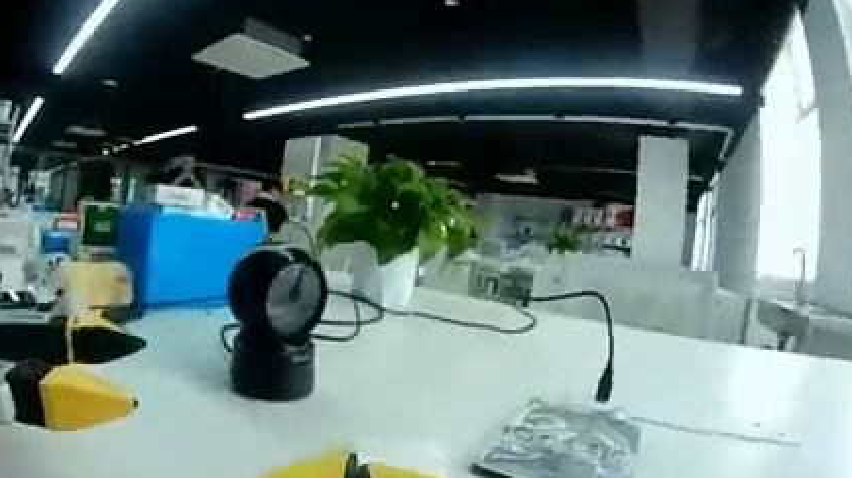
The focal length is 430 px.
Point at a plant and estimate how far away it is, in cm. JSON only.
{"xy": [397, 208], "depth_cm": 83.2}
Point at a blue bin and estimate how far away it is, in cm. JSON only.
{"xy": [179, 257], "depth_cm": 61.1}
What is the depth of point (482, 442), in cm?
31.5
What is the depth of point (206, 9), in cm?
315.9
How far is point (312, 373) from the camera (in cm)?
39.1
